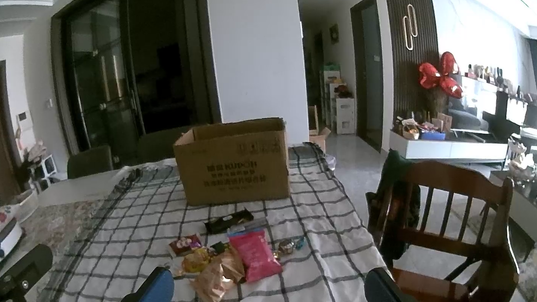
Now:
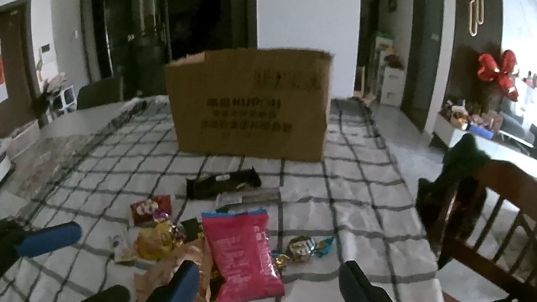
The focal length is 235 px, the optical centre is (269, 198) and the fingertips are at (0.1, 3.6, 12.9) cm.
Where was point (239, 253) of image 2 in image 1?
[254, 250]
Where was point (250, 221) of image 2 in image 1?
[255, 234]
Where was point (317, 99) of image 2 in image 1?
[279, 156]
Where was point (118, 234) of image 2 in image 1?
[167, 262]
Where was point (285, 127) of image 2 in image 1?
[261, 178]
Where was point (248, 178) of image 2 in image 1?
[244, 215]
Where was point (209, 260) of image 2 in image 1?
[238, 257]
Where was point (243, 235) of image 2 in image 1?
[253, 241]
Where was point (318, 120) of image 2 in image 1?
[282, 170]
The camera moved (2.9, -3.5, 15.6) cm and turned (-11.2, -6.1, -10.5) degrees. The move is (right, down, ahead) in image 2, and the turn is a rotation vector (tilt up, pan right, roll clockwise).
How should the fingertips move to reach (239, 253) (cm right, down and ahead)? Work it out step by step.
Match in image 1: (254, 250)
Lens distortion: small
Corrected for the turn = (254, 250) rotated by (11.2, 6.1, 10.5) degrees = (274, 202)
Disparity in y = 202 - 253 = -51 px
Pixels from centre = 202 - 198 = 4 px
Depth = (focal length * move down - pixels from centre * move ahead) / disparity = (235 * (-3.5) - 4 * 15.6) / (-51) = (-822.5 - 62.4) / (-51) = -884.9 / (-51) = 17.4 cm
Right of the camera = (x - centre x) * depth / focal length = (239 - 269) * 17.4 / 235 = -2.2 cm
Down from the camera = (y - centre y) * depth / focal length = (253 - 198) * 17.4 / 235 = 4.1 cm
From the fingertips = (right, down, depth) - fingertips = (-2.2, 4.1, 17.4) - (0.1, 3.6, 12.9) = (-2.3, 0.5, 4.5) cm
Between the fingers? no
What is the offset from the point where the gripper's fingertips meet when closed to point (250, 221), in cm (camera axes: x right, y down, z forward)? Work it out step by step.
Match in image 1: (255, 234)
Lens distortion: small
Corrected for the turn = (255, 234) rotated by (11.2, 6.1, 10.5) degrees = (278, 187)
Disparity in y = 187 - 221 = -34 px
Pixels from centre = 187 - 198 = -11 px
Depth = (focal length * move down - pixels from centre * move ahead) / disparity = (235 * (-3.5) - (-11) * 15.6) / (-34) = (-822.5 - (-171.6)) / (-34) = -650.9 / (-34) = 19.1 cm
Right of the camera = (x - centre x) * depth / focal length = (250 - 269) * 19.1 / 235 = -1.5 cm
Down from the camera = (y - centre y) * depth / focal length = (221 - 198) * 19.1 / 235 = 1.9 cm
From the fingertips = (right, down, depth) - fingertips = (-1.5, 1.9, 19.1) - (0.1, 3.6, 12.9) = (-1.6, -1.7, 6.2) cm
Between the fingers? no
